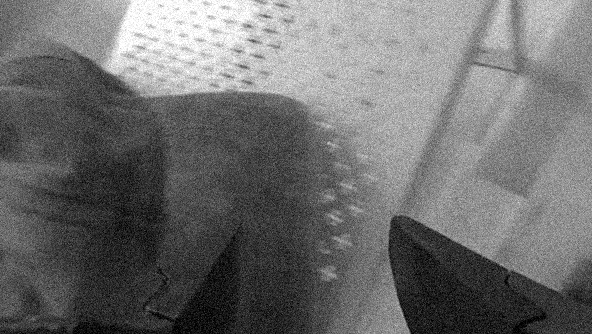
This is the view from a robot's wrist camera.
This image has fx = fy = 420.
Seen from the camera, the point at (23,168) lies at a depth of 7 inches.
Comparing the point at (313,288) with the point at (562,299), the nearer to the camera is the point at (562,299).
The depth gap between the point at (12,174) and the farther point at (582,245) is 4 inches.
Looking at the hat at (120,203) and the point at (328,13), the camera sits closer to the hat at (120,203).
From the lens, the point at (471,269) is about 3 inches away.
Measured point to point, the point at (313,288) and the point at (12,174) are 6 inches apart.
